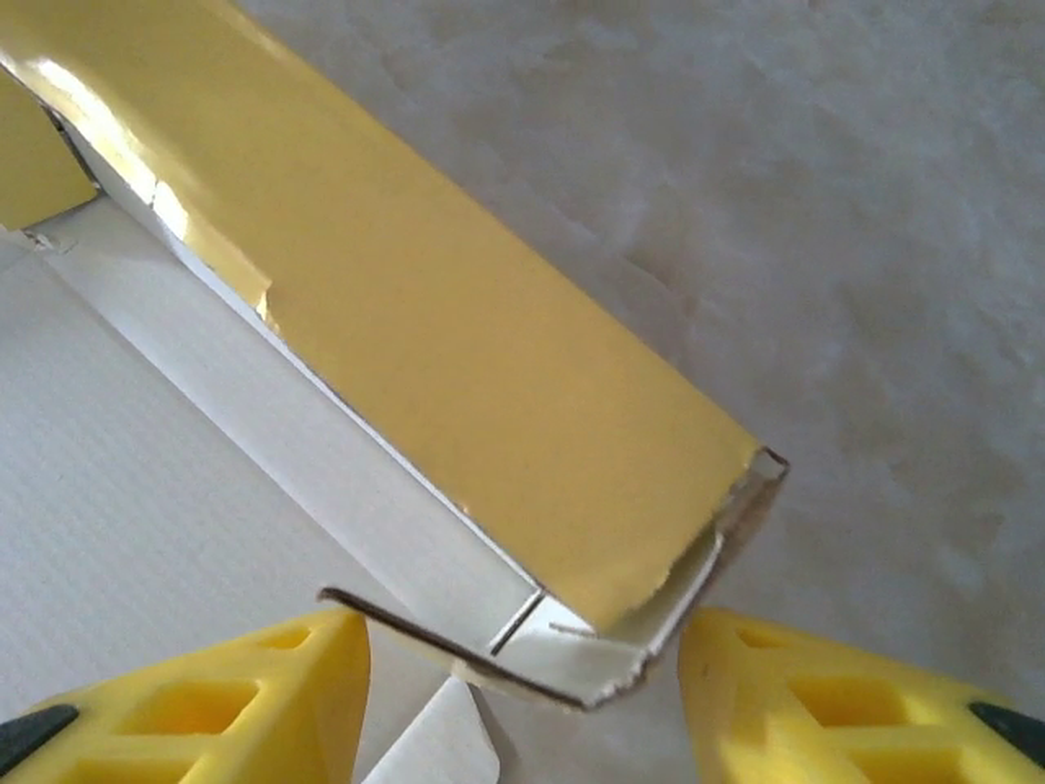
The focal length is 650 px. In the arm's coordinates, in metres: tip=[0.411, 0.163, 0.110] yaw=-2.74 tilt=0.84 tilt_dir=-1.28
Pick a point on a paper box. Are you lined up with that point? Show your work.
Paper box: at (593, 490)
Spot straight below the gripper: (527, 641)
Gap right in the image ≈ 0.002 m
Gap up in the image ≈ 0.013 m
Image right, in the arm's axes = (cos(yaw), sin(yaw)) = (cos(-2.74), sin(-2.74)) = (-0.920, -0.391)
Image up, in the arm's axes = (-sin(yaw), cos(yaw)) = (0.391, -0.920)
Move = gap right × image right + gap up × image up = 0.002 × (-0.920, -0.391) + 0.013 × (0.391, -0.920) = (0.003, -0.013) m
Goal = tip + move = (0.411, 0.163) + (0.003, -0.013) = (0.414, 0.150) m
Length of the move = √(0.003² + (-0.013)²) = 0.013 m
Lined up (within 0.02 m)? 0.013 < 0.02, so yes
